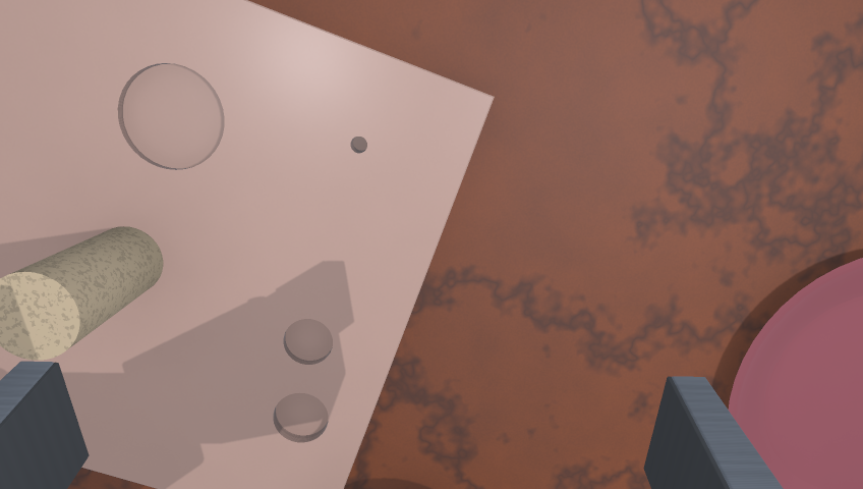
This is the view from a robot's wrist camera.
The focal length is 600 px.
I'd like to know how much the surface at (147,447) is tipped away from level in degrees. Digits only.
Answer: 0
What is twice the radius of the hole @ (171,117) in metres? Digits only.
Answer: 0.036
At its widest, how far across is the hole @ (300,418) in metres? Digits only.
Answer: 0.021
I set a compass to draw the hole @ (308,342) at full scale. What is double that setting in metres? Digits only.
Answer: 0.018
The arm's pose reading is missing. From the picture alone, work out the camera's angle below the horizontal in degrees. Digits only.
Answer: 76
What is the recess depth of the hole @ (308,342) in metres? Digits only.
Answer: 0.004
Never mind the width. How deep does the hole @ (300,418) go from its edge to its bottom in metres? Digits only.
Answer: 0.005
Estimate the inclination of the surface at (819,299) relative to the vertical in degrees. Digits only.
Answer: 67
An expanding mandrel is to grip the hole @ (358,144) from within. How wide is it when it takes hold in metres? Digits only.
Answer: 0.006
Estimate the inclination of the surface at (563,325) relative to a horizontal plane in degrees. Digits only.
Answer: 0
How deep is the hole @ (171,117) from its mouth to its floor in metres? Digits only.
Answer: 0.004
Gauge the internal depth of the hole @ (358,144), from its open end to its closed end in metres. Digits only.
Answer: 0.012
